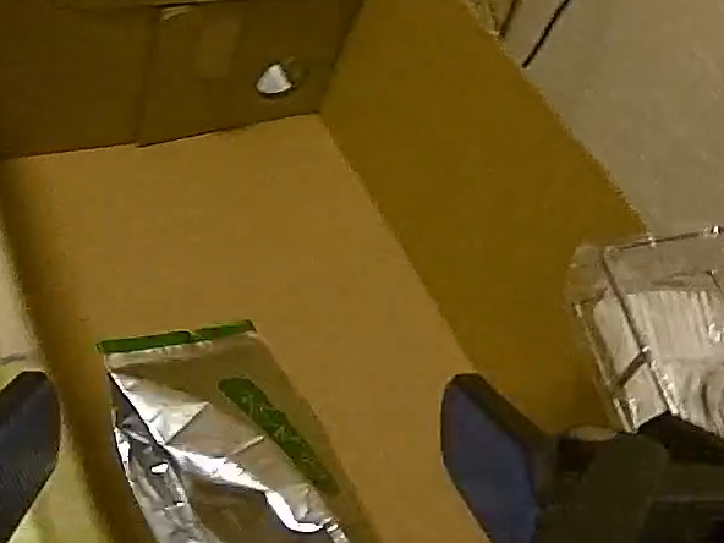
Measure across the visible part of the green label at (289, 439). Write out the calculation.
Actual size ≈ 5.7 cm
Edge pixels: (228, 378), (338, 488)
Apparent size = √((338 − 228)² + (488 − 378)²) = 156 px
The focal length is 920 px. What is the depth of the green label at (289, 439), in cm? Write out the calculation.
Depth = focal length × actual size / apparent size = 920 × 5.7 / 156 = 33.6 cm
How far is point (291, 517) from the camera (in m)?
0.29
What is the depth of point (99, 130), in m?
0.43
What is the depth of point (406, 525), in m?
0.34
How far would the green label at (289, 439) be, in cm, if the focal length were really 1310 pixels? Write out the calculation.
Depth = focal length × actual size / apparent size = 1310 × 5.7 / 156 = 47.9 cm
